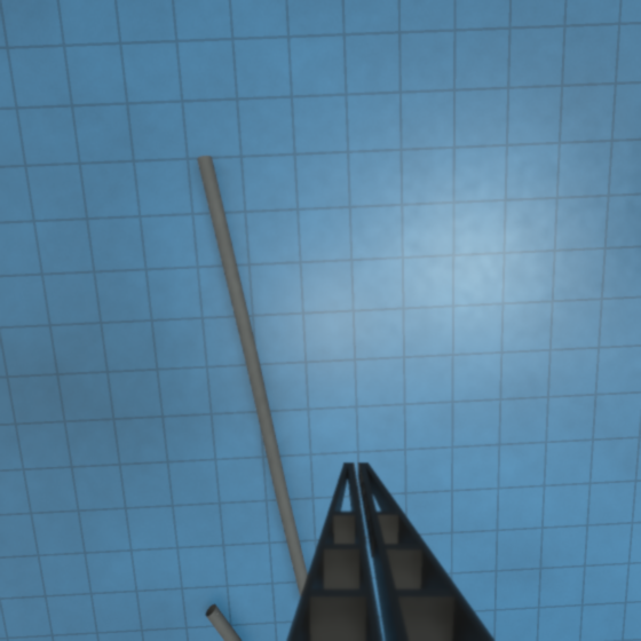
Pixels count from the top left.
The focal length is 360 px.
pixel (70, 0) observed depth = 5.8 inches
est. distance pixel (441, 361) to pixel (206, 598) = 6.8 inches
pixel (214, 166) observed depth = 6.2 inches
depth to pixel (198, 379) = 6.7 inches
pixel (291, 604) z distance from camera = 7.4 inches
